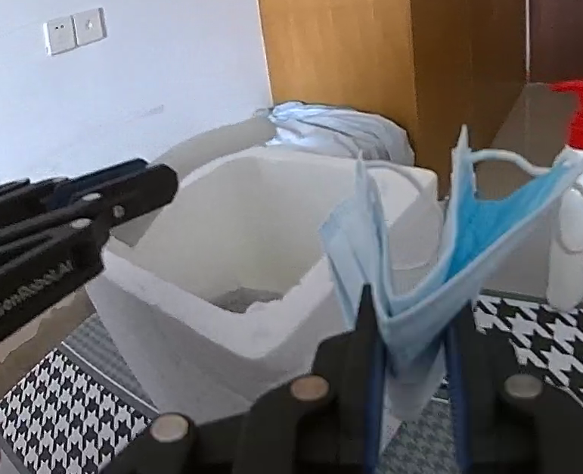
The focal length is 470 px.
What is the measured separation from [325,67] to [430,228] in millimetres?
1384

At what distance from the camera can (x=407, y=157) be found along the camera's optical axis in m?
1.457

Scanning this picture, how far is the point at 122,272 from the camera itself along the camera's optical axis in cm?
24.4

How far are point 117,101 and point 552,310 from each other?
119.5 centimetres

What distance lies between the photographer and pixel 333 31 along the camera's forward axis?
4.737 feet

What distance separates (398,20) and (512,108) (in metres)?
1.954

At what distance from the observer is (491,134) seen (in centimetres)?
240.9

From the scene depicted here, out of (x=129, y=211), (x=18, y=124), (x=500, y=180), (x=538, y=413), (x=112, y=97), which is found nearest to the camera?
(x=538, y=413)

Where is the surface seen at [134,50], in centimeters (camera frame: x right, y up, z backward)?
(-47.5, 50.1, -119.8)

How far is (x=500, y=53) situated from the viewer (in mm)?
2352

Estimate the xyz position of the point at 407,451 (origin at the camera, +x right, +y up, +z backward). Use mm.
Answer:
(71, -151, -291)

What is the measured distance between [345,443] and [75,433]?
37.8 centimetres

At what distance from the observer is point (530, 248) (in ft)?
1.437

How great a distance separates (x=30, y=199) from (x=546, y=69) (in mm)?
3905

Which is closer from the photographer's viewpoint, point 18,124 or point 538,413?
point 538,413

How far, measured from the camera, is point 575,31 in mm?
2857

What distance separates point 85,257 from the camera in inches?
5.77

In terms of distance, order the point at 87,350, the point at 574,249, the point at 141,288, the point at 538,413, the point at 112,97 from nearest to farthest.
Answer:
the point at 538,413, the point at 141,288, the point at 574,249, the point at 87,350, the point at 112,97

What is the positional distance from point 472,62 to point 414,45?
2.406ft

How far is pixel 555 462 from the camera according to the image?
0.056 metres

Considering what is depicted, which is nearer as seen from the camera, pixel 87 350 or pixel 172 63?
pixel 87 350

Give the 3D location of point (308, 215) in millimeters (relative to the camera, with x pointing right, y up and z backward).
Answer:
(12, 16, -345)

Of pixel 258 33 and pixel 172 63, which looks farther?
pixel 258 33
